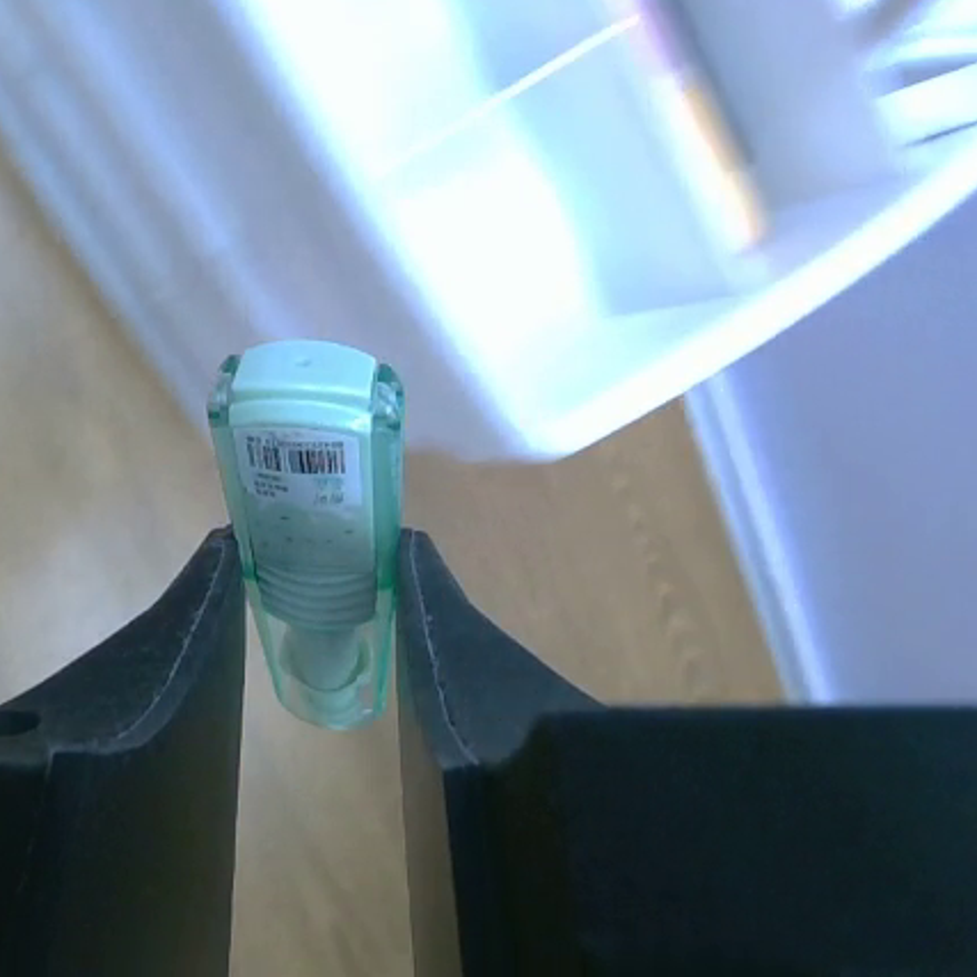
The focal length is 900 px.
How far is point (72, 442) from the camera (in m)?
0.370
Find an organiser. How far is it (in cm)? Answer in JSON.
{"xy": [493, 154], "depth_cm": 21.0}
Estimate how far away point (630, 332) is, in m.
0.210
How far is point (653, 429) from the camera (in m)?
0.502
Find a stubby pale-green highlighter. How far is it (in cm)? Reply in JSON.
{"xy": [307, 497], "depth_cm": 12.4}
